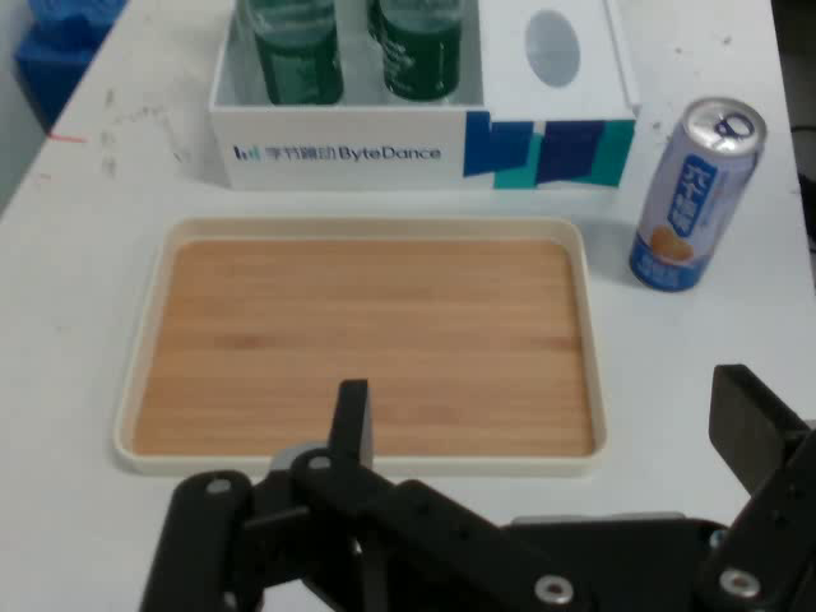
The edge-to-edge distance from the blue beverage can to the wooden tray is 30 mm.
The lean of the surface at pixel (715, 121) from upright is 89 deg.
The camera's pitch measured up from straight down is 34 deg.
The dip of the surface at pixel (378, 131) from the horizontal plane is 90 deg.
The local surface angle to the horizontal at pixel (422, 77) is 90 deg.
